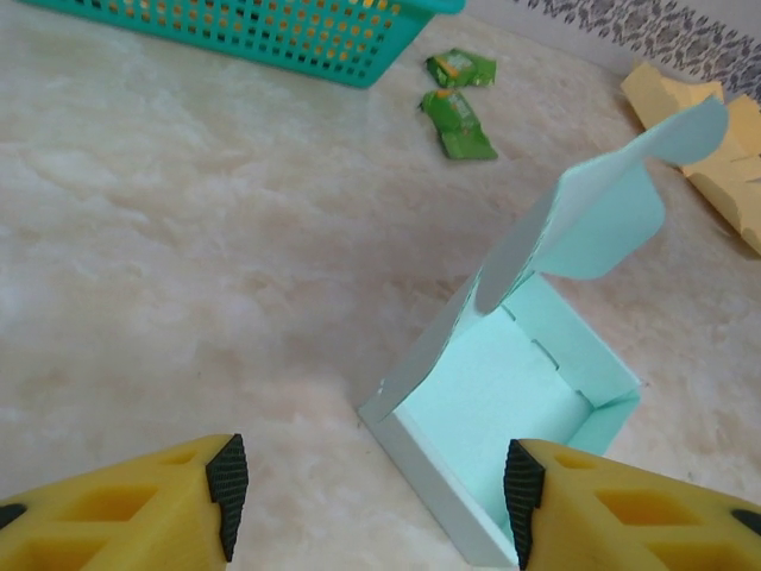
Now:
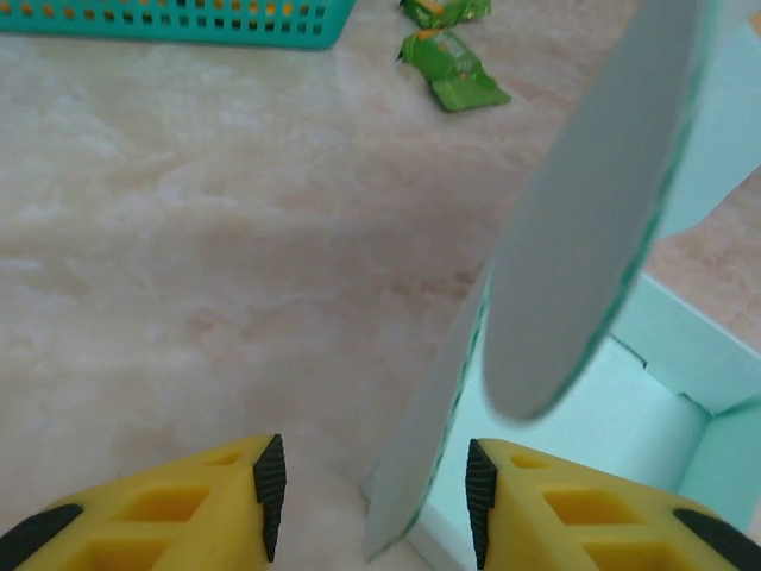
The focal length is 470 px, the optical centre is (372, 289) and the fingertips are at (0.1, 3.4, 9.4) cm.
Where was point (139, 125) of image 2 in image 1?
[219, 124]
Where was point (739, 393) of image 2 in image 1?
[613, 393]
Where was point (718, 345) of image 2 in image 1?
[606, 360]
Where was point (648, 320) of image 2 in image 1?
[564, 337]
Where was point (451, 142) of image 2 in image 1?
[448, 182]
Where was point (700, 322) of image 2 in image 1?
[596, 342]
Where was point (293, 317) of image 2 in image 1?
[321, 289]
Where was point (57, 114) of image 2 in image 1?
[158, 104]
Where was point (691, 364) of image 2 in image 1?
[587, 371]
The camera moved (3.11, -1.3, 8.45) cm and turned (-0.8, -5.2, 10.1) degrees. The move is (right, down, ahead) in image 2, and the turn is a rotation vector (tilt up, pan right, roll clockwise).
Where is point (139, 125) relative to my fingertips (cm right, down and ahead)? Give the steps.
In image 1: (219, 124)
Lens distortion: small
With the camera's turn undone = (219, 124) rotated by (0.8, 5.2, -10.1) degrees = (238, 146)
Disparity in x = 238 - 139 = 99 px
Pixels from centre = 238 - 372 = -134 px
Depth = (focal length * move right - pixels from centre * move ahead) / disparity = (470 * 3.11 - (-134) * 8.45) / 99 = (1461.7 - (-1132.3)) / 99 = 2594 / 99 = 26.2 cm
Right of the camera: about -13.2 cm
Down from the camera: about -9.3 cm
Offset = (right, down, depth) - fingertips = (-13.2, -9.3, 26.2) - (0.1, 3.4, 9.4) = (-13.3, -12.7, 16.8) cm
Is that point where the fingertips would close? no
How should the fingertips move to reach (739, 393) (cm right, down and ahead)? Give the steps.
In image 1: (613, 393)
Lens distortion: small
With the camera's turn undone = (613, 393) rotated by (0.8, 5.2, -10.1) degrees = (684, 342)
Disparity in x = 684 - 739 = -55 px
Pixels from centre = 684 - 372 = 312 px
Depth = (focal length * move right - pixels from centre * move ahead) / disparity = (470 * 3.11 - 312 * 8.45) / (-55) = (1461.7 - 2636.4) / (-55) = -1174.7 / (-55) = 21.4 cm
Right of the camera: about 16.9 cm
Down from the camera: about 4.8 cm
Offset = (right, down, depth) - fingertips = (16.9, 4.8, 21.4) - (0.1, 3.4, 9.4) = (16.8, 1.4, 12.0) cm
Is that point where the fingertips would close? no
